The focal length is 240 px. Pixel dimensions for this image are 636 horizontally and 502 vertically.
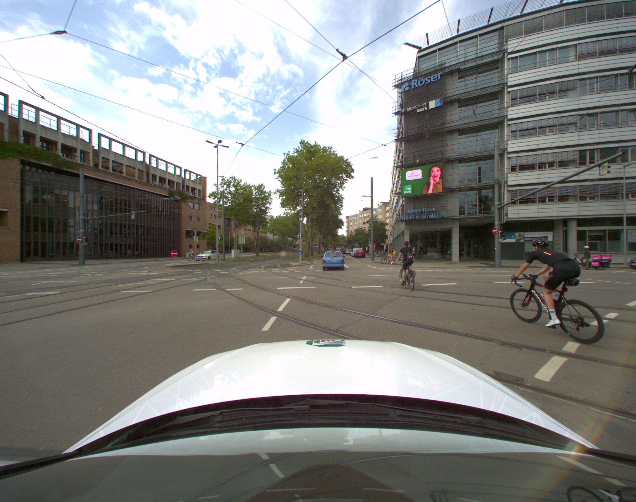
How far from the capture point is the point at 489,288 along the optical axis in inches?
359

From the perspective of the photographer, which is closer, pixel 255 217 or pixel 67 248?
pixel 67 248

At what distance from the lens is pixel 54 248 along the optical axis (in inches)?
1251

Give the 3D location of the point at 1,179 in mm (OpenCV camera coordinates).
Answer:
(-37691, -8145, 27959)

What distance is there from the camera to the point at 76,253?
3339 cm

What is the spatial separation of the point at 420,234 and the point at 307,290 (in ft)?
95.5

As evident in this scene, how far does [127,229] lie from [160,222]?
21.5 feet

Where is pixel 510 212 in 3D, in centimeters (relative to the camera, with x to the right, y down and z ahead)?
(1864, -360, 2353)

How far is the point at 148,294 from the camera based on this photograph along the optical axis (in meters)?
8.58

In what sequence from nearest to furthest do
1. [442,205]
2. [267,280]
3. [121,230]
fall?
[267,280] < [442,205] < [121,230]

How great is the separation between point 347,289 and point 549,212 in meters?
25.0

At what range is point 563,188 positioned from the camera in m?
22.3

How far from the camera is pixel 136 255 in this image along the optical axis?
40119 millimetres

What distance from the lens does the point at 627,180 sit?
21.1m

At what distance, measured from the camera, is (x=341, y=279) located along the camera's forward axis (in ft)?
41.3

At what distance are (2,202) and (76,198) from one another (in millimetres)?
6535

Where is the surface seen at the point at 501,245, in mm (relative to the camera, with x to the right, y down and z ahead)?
(19320, -405, 25690)

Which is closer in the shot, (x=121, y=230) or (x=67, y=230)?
(x=67, y=230)

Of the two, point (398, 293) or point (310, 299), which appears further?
point (398, 293)

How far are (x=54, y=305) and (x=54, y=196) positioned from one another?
3820cm

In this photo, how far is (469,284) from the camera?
9.89 metres

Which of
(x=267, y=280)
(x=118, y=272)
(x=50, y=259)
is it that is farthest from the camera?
(x=50, y=259)

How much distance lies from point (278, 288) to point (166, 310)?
409 cm
